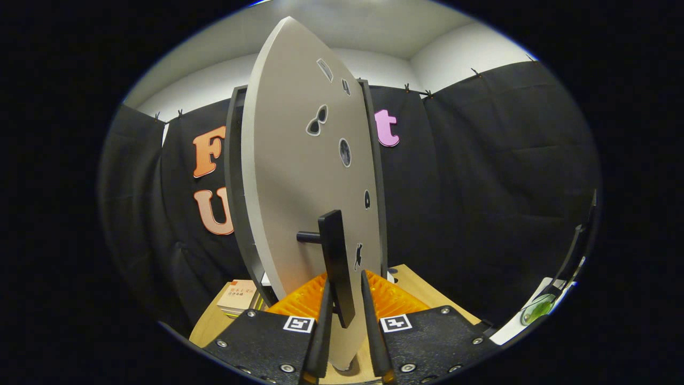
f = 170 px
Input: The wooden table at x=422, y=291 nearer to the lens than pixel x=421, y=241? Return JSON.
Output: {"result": true}
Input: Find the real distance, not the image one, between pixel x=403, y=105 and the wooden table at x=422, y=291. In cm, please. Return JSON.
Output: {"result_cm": 128.1}
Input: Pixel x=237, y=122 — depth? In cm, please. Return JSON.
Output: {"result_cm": 32.7}
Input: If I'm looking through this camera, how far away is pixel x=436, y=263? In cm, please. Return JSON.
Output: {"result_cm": 112.6}
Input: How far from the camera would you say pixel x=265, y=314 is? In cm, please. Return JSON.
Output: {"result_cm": 6.4}
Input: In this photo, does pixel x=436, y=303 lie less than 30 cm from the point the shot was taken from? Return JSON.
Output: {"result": false}
